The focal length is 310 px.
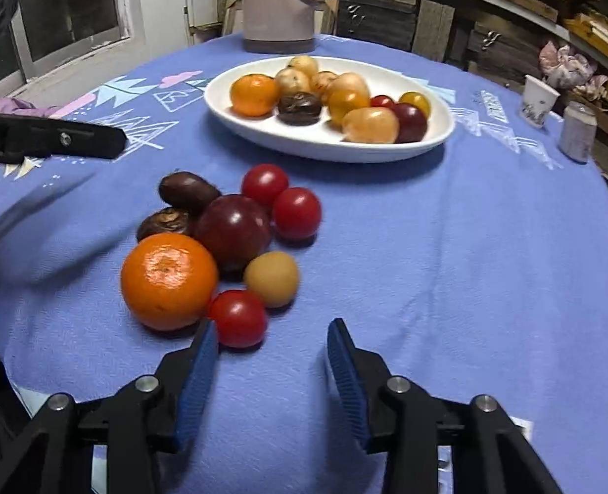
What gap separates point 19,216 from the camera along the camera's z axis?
182mm

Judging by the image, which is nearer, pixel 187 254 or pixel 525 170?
pixel 187 254

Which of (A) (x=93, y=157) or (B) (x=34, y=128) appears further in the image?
(A) (x=93, y=157)

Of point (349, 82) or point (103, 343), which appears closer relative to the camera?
point (103, 343)

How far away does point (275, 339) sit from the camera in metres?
0.14

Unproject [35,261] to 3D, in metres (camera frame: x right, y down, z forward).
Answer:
(-0.186, 0.009, 0.151)

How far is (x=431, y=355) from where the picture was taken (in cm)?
13.6

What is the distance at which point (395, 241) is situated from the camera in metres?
0.19

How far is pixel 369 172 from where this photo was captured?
23.8 centimetres

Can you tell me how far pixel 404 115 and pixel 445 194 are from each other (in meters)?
0.07

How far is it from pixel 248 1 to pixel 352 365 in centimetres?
65.7

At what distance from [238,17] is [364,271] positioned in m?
1.73

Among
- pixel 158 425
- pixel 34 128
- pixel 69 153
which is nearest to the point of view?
pixel 158 425

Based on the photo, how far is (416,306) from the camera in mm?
156

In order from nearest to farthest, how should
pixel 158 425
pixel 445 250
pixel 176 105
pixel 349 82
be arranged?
pixel 158 425, pixel 445 250, pixel 349 82, pixel 176 105

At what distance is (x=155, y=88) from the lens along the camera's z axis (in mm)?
378

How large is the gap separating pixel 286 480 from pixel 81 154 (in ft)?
0.56

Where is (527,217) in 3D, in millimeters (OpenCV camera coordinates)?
(203, -27, 220)

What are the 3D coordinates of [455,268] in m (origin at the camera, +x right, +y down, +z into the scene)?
(0.097, 0.013, 0.176)

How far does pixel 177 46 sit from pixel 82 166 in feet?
4.89

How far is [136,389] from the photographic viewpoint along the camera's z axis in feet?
0.22

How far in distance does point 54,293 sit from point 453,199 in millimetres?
295

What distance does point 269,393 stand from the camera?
0.390 ft
